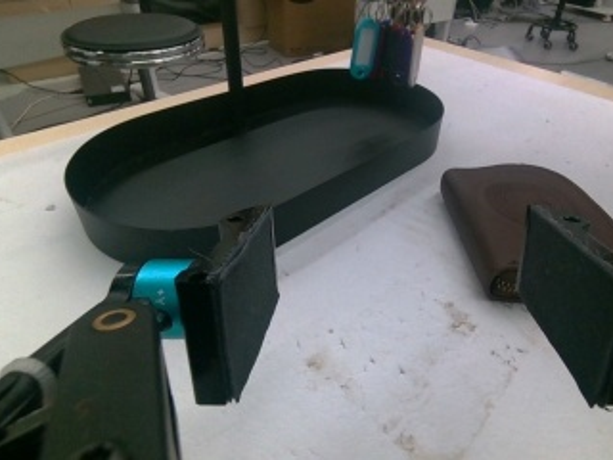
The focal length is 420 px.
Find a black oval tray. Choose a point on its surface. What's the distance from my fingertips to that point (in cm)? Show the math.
Where the fingertips would meet: pixel (397, 257), depth ≈ 11.4 cm
Black oval tray: pixel (330, 133), depth ≈ 36.7 cm
Forward = object depth - fingertip depth = 36.7 - 11.4 = 25.3 cm
Right of the fingertips ≈ -3.8 cm
Down from the fingertips ≈ -9.3 cm
Total distance = sqrt(forward^2 + right^2 + down^2) = sqrt(25.3^2 + (-3.8)^2 + (-9.3)^2) = 27.2 cm
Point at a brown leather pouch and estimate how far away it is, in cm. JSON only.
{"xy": [489, 194], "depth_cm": 25.7}
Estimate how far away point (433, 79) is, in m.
0.496
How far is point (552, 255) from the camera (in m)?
0.094
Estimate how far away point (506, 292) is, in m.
0.218
